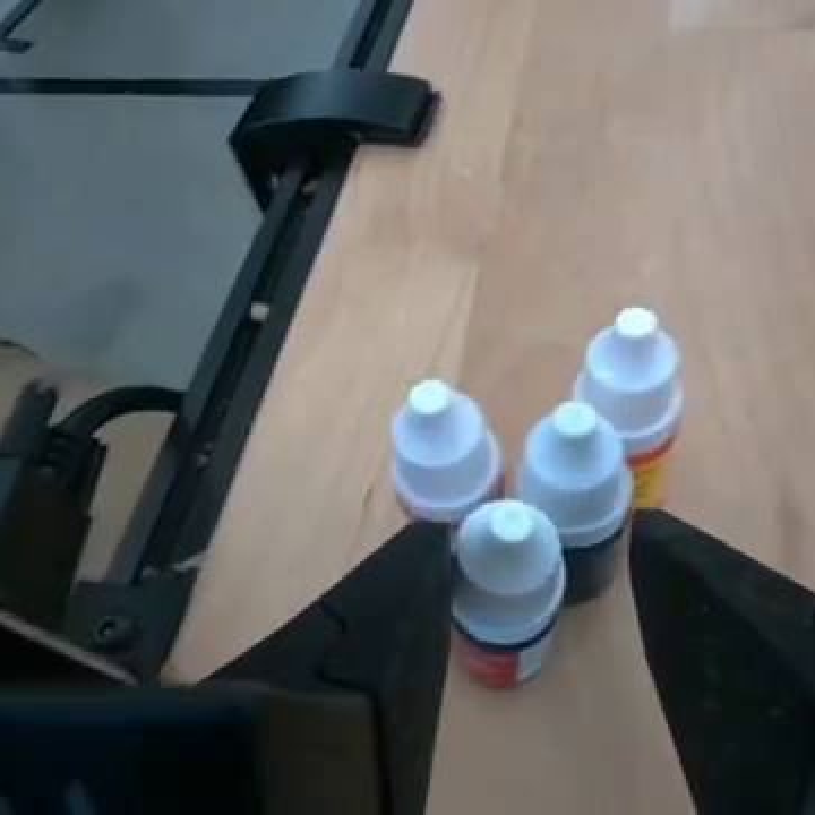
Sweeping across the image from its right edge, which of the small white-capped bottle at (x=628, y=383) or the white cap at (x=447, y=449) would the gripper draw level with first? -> The small white-capped bottle
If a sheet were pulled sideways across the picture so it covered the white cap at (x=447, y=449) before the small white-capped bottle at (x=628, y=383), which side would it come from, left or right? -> Left
